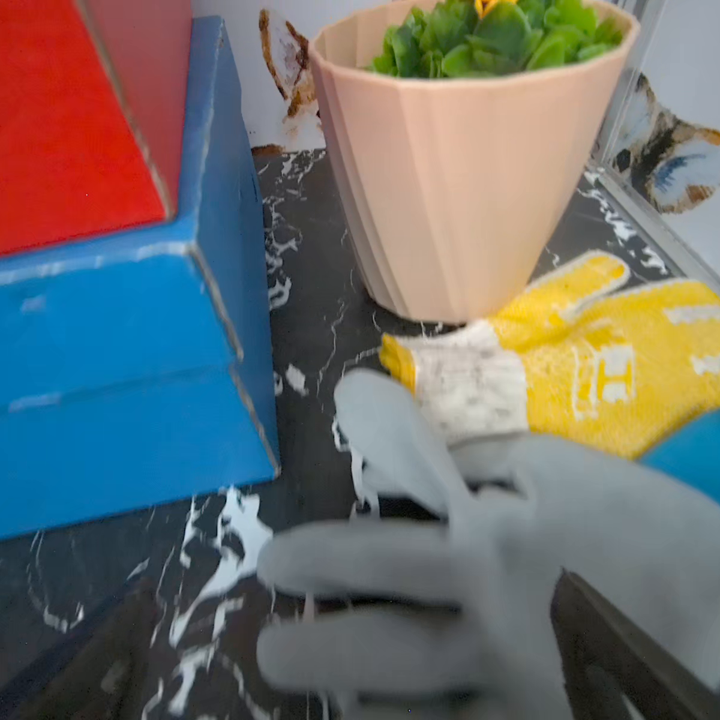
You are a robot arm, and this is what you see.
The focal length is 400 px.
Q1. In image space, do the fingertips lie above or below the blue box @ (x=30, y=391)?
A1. below

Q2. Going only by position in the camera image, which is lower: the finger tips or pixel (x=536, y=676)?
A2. pixel (x=536, y=676)

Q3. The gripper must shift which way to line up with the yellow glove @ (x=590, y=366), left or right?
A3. right

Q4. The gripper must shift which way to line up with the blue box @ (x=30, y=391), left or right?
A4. left

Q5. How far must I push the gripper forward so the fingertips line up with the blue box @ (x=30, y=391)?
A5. 0.038 meters

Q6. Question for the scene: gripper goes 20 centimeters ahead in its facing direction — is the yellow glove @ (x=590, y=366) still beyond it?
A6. no

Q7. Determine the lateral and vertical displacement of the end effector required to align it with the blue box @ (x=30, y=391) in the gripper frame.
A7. left by 0.095 meters and up by 0.029 meters

